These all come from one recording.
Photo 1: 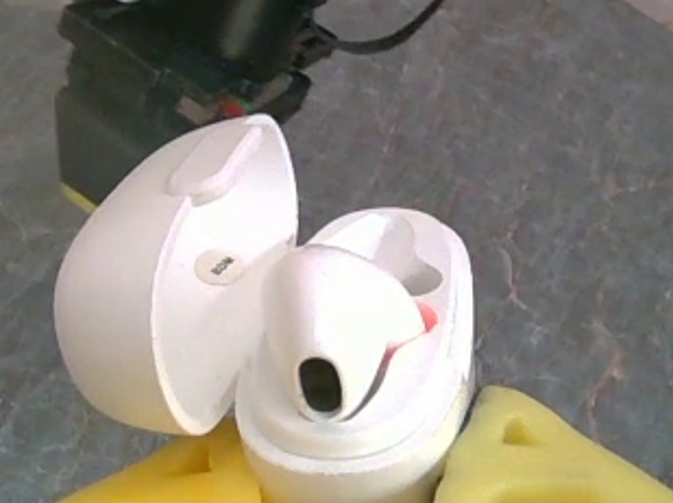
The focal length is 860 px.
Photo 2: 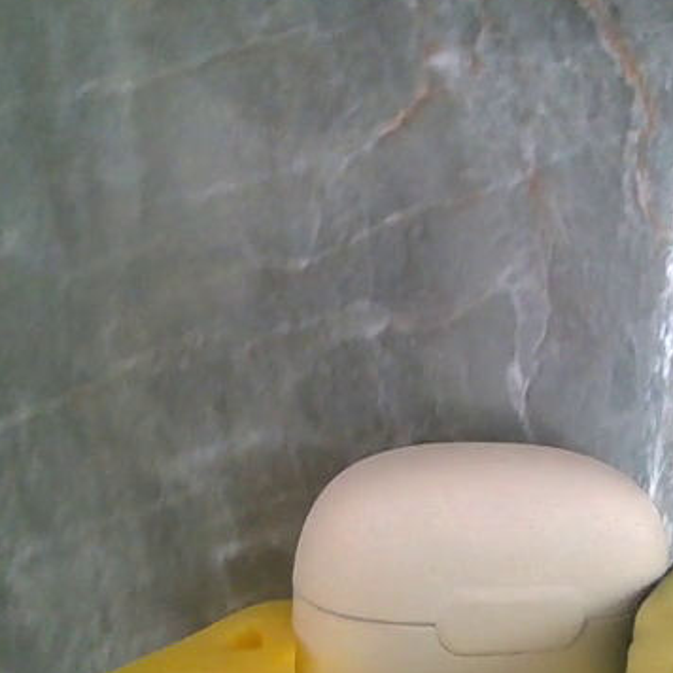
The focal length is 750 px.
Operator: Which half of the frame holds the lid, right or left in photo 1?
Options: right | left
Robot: left
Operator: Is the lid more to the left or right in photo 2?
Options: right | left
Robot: right
